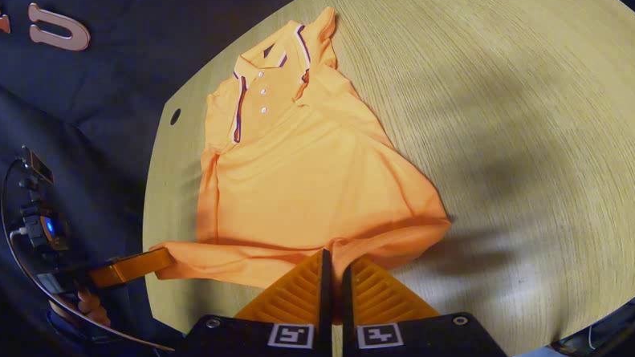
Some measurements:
How far back from the lens is the spot at pixel [135, 107]? In m, please.
0.749 metres.
How far does the spot at pixel [343, 112] lie from the point of view of this shot? In m, please.
0.265 metres.
Say which is more distant from the camera: the spot at pixel [266, 154] or the spot at pixel [519, 290].
The spot at pixel [266, 154].
farther from camera: the spot at pixel [336, 220] or the spot at pixel [314, 23]?
The spot at pixel [314, 23].
